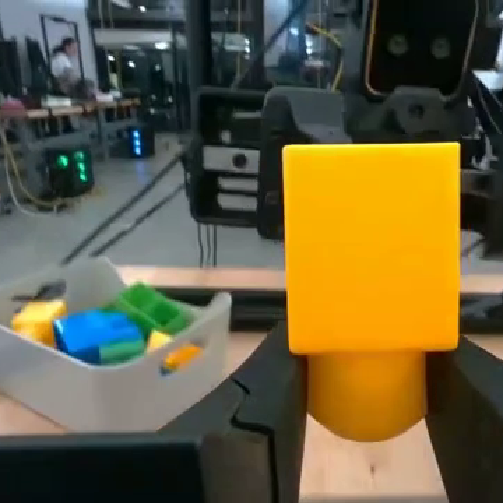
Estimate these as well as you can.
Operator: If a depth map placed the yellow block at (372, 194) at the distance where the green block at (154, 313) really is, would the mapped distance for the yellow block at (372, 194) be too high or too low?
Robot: too high
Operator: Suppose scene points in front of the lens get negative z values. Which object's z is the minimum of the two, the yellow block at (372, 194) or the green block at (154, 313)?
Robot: the green block
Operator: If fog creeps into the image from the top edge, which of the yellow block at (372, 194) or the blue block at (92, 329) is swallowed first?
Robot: the yellow block
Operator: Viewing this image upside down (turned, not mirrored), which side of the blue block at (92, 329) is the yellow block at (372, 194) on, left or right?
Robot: left
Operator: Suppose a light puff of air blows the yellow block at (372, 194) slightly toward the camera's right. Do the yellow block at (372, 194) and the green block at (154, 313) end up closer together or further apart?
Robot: further apart
